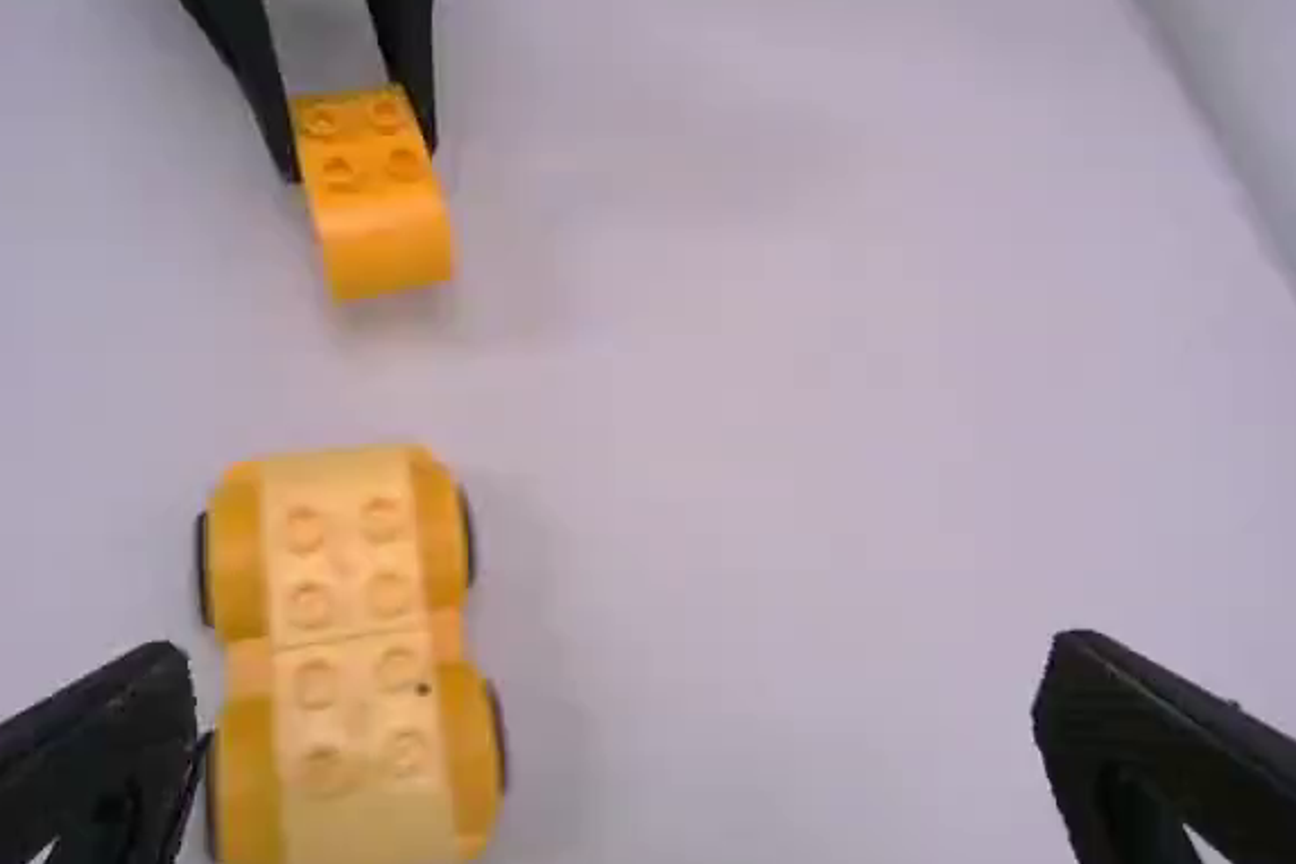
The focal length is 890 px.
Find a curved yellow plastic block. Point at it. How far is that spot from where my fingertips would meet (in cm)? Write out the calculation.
Where the fingertips would meet: pixel (622, 688), depth ≈ 9.5 cm
Curved yellow plastic block: pixel (374, 193), depth ≈ 21.6 cm
Ahead = object depth - fingertip depth = 21.6 - 9.5 = 12.1 cm
Right of the fingertips ≈ -6.0 cm
Down from the fingertips ≈ -7.6 cm
Distance = sqrt(ahead^2 + right^2 + down^2) = sqrt(12.1^2 + (-6.0)^2 + (-7.6)^2) = 15.5 cm
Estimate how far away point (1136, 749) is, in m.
0.078
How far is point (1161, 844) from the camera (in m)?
0.080
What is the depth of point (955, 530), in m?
0.284
